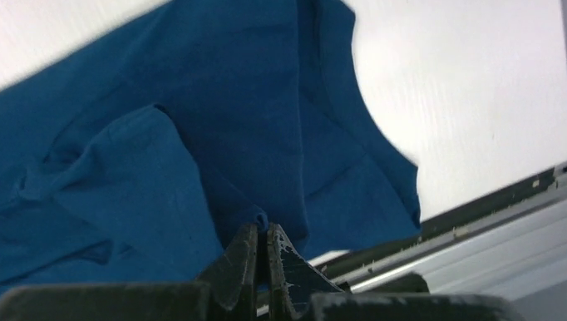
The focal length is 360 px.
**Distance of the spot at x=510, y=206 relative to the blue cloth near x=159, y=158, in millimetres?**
About 317 mm.

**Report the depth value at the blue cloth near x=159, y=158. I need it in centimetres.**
About 26.1 cm.

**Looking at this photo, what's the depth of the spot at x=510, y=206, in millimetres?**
About 343 mm.

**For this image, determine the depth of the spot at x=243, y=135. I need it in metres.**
About 0.280 m.

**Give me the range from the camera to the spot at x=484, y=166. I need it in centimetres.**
About 32.3 cm.

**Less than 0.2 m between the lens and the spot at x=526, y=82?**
No.

